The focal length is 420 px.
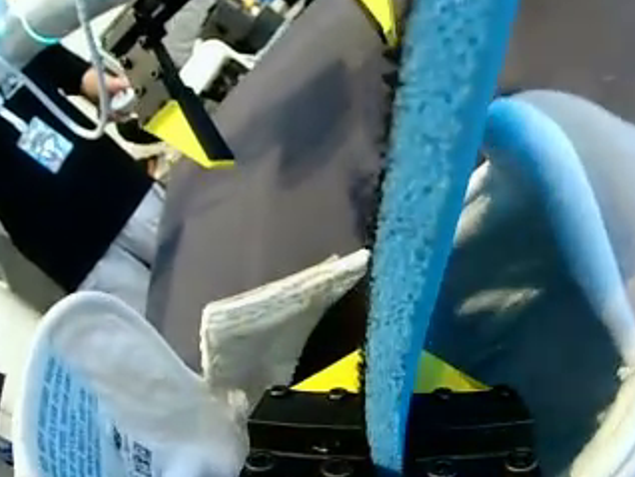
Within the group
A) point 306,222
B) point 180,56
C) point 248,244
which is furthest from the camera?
point 180,56

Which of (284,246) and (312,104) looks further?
(312,104)

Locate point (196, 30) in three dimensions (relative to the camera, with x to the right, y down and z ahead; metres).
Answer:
(-0.919, -1.436, 2.666)

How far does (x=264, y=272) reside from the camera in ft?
1.151

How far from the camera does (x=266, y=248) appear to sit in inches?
14.51

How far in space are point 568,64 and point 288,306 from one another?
207 mm

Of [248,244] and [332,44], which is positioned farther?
[332,44]

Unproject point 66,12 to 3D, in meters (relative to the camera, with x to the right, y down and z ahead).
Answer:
(-0.291, -0.231, 0.356)

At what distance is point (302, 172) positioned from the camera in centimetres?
38.3

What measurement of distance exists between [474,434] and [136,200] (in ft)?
3.413

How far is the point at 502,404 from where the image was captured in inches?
3.13

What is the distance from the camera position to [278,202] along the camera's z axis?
0.390 metres

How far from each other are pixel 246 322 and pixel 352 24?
474 millimetres

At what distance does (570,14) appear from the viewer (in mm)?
209

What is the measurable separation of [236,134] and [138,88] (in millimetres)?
448

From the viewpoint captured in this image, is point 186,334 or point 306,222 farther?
point 186,334

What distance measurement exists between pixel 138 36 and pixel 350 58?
30.2 cm

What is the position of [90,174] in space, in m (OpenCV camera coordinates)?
(-0.550, -0.135, 0.898)

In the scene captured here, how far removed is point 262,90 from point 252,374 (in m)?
0.569

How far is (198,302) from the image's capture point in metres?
0.434

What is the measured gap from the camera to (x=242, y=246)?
16.13 inches

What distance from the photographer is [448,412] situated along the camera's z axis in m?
0.081

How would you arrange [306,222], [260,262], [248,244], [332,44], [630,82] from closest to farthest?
[630,82] < [306,222] < [260,262] < [248,244] < [332,44]
